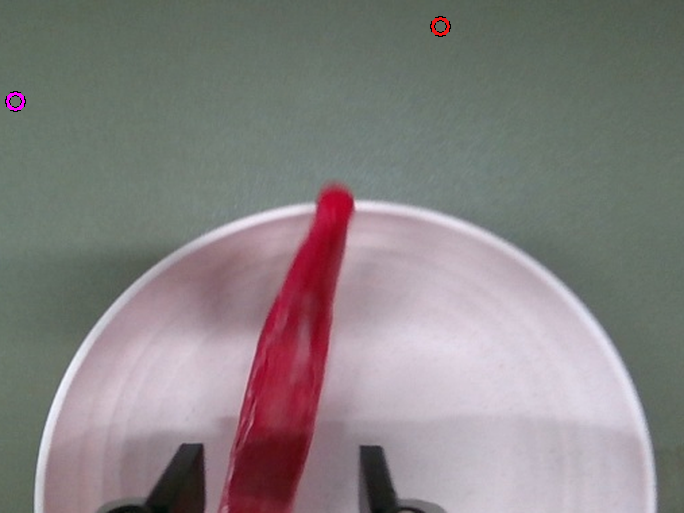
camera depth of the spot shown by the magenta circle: 0.182 metres.
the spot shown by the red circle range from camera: 0.192 metres.
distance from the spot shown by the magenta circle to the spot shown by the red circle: 0.155 metres.
